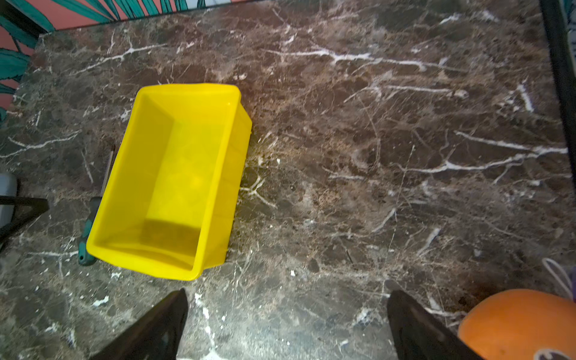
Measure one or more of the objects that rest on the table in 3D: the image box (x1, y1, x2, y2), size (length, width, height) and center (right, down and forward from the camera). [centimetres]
yellow plastic bin: [87, 84, 252, 280], [24.0, 17.0, 8.0], [-15.6, -0.4, 30.3] cm

